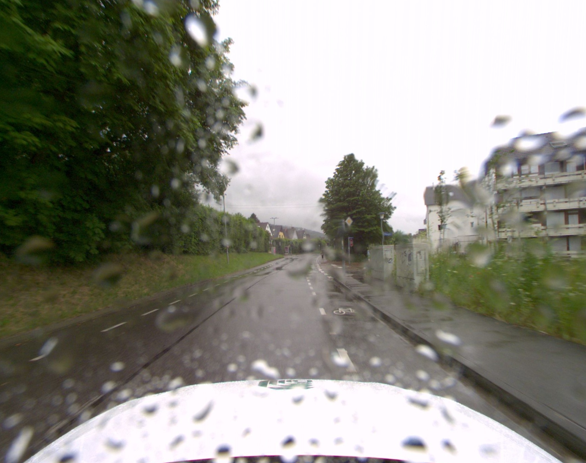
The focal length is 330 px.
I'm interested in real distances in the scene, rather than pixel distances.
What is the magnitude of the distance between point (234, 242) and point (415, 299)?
33302mm

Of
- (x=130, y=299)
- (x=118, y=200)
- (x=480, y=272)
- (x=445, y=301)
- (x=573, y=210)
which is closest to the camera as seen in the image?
(x=480, y=272)

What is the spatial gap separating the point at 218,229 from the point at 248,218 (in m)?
15.9

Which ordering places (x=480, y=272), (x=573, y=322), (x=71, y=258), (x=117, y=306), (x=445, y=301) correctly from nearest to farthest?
(x=573, y=322) < (x=480, y=272) < (x=445, y=301) < (x=117, y=306) < (x=71, y=258)

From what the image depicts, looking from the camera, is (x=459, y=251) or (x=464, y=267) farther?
(x=459, y=251)

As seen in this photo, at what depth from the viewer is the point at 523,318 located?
6181mm

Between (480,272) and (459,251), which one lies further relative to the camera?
(459,251)

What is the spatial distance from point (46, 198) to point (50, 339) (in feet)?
11.4

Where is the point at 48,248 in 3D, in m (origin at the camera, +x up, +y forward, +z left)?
(-0.62, 11.49, 8.77)

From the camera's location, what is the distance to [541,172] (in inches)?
1480

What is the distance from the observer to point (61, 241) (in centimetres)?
1159

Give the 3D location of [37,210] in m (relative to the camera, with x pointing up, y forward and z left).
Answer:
(0.62, 9.66, 7.65)

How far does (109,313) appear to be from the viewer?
954 centimetres

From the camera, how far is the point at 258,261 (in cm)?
4041

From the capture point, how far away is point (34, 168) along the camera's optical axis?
28.5 feet

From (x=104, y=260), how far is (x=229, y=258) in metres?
19.3

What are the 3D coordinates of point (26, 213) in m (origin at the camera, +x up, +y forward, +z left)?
(0.51, 9.31, 7.73)

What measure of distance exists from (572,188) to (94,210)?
44.2 meters

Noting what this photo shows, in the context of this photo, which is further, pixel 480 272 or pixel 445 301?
pixel 445 301

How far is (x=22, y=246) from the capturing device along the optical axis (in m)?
9.93

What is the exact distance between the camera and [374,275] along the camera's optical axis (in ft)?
55.4

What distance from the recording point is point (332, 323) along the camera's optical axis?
22.9 feet

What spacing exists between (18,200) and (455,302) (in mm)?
12814
